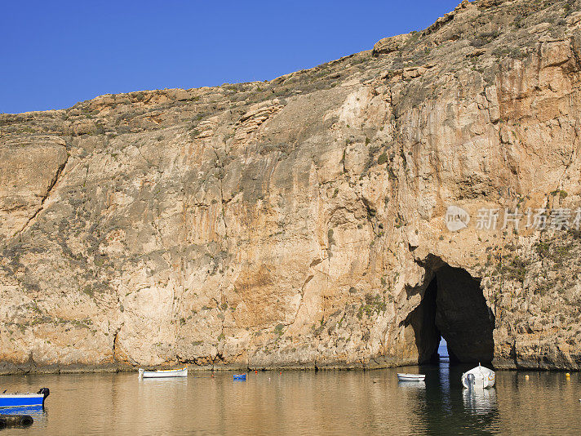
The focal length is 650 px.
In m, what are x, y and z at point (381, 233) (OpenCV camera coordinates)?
(7.72, 1.28, 55.05)

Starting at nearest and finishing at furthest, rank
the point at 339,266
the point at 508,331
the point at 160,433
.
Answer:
the point at 160,433 → the point at 508,331 → the point at 339,266

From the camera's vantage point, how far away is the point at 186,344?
58084 millimetres

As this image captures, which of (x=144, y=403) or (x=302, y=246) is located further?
(x=302, y=246)

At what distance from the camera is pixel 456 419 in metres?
29.1

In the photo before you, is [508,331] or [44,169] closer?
[508,331]

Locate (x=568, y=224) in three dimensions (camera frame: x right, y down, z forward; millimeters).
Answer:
(20332, 448, 47261)

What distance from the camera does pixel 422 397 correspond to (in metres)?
36.5

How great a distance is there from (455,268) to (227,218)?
21.7 meters

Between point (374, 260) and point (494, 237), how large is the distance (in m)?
10.1

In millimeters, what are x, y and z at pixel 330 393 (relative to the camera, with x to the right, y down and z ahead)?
(2334, 10318, 38282)

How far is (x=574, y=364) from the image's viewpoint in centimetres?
4145

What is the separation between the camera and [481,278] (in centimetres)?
4957

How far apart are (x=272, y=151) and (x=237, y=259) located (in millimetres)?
11056

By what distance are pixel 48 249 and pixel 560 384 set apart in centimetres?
4784

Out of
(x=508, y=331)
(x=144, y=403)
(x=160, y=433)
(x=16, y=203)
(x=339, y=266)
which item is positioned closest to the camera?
(x=160, y=433)

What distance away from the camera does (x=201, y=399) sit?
38083mm

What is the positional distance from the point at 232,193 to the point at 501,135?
25134mm

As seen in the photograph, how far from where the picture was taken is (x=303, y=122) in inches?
2475

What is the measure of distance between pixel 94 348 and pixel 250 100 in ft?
104

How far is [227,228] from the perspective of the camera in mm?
61410

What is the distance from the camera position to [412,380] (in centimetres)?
4369
